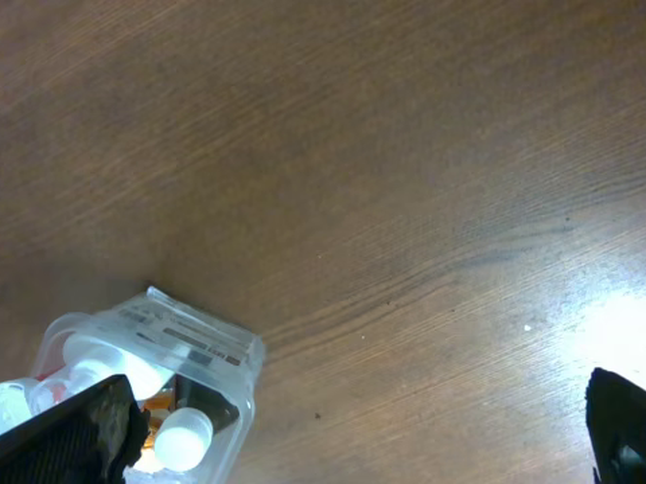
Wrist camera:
Prompt: What's the z-distance of the surface at x=567, y=429 from the camera, in mm?
Response: Depth: 359 mm.

Prompt: Can you estimate how far the surface at x=351, y=383 is from the surface at x=170, y=31, in mm?
Response: Straight line: 306 mm.

Prompt: Say the depth of the surface at x=170, y=31. I need it in mm.
Response: It's 319 mm away.

